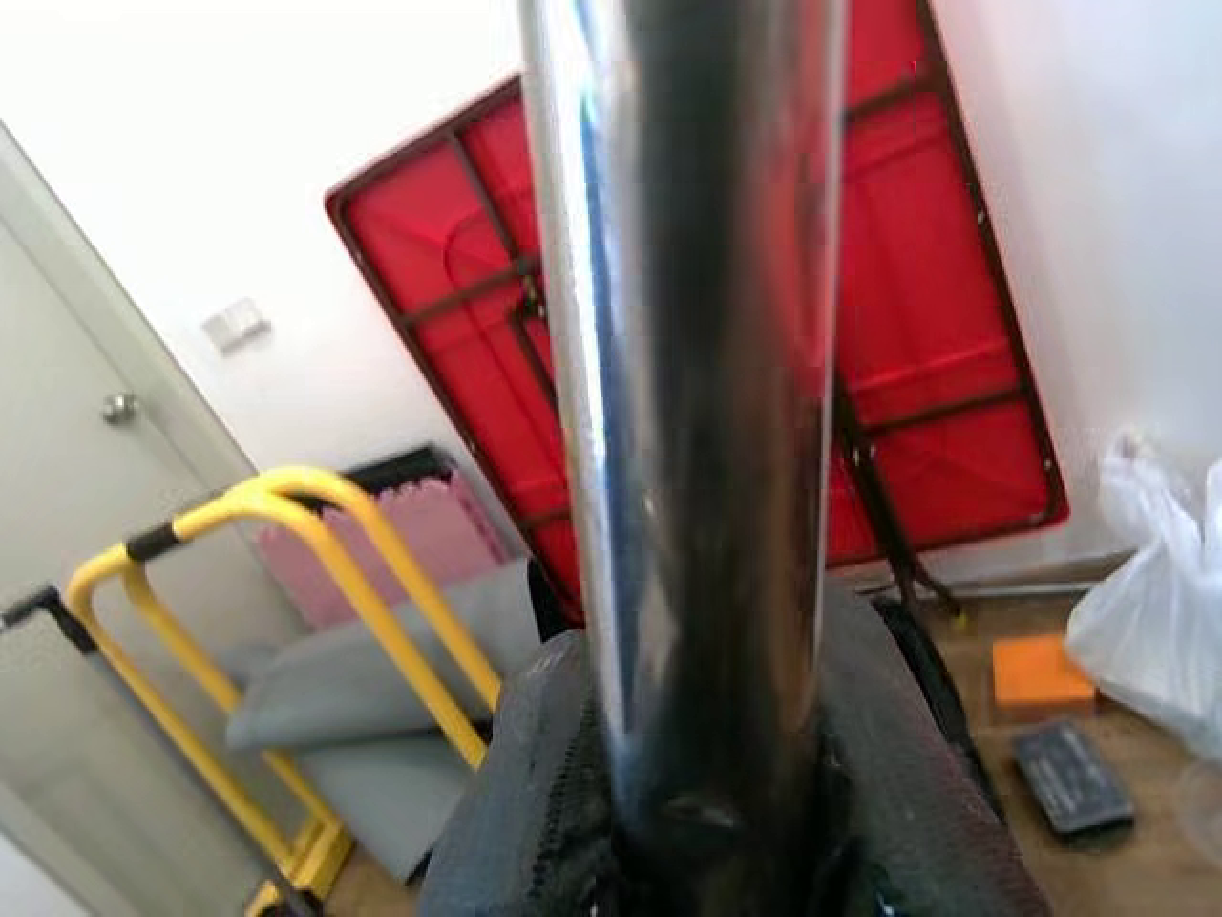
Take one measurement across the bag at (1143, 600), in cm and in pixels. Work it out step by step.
Actual size ≈ 35.5 cm
Endpoints: (1143, 444), (1143, 713)
Size in pixels = 713 - 444 = 269 px
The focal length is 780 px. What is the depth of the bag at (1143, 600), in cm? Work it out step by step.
Depth = focal length * actual size / size in pixels = 780 * 35.5 / 269 = 102.9 cm
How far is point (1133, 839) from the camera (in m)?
0.92
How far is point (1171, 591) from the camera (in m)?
0.96
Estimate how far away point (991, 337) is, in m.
1.02
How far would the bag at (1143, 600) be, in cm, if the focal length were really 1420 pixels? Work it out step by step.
Depth = focal length * actual size / size in pixels = 1420 * 35.5 / 269 = 187.4 cm
